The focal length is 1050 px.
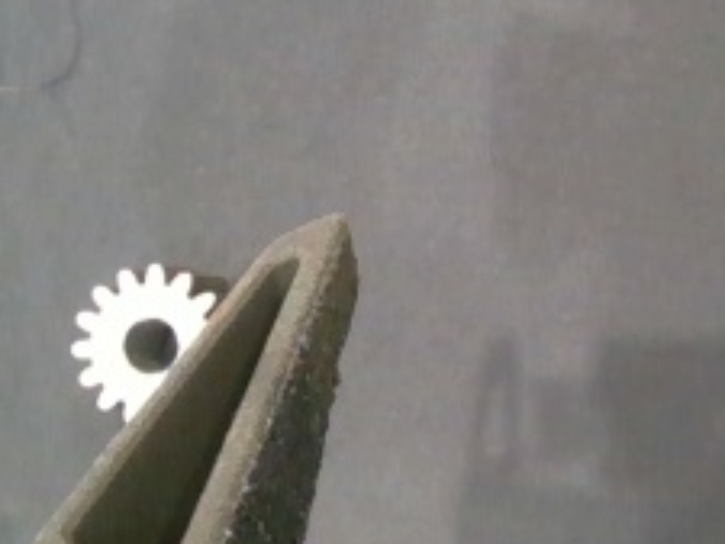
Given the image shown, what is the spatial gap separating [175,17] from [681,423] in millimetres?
184

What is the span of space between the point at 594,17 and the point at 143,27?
129mm

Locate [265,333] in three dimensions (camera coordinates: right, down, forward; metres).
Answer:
(-0.009, 0.006, 0.108)

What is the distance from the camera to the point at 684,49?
281mm

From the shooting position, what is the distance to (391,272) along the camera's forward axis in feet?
0.98

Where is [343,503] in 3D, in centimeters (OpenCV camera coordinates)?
(-0.4, 6.5, 29.8)

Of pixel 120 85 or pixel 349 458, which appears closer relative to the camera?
pixel 349 458

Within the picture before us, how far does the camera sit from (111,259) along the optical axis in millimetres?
317

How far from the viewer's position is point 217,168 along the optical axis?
1.021 ft

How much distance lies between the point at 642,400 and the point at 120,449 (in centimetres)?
21.0

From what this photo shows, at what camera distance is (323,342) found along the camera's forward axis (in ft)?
0.37

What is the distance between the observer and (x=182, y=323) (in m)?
0.29

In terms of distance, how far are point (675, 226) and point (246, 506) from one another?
21.6 cm

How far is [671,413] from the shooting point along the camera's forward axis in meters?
0.28

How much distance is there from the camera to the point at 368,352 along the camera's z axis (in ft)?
0.98

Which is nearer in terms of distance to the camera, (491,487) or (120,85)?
(491,487)

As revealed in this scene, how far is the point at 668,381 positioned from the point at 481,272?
60 mm

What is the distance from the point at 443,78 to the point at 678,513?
138 millimetres

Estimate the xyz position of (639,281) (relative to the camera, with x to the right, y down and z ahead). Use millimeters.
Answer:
(77, 3, 282)

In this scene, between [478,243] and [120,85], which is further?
[120,85]

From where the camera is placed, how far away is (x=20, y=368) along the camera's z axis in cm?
32.2
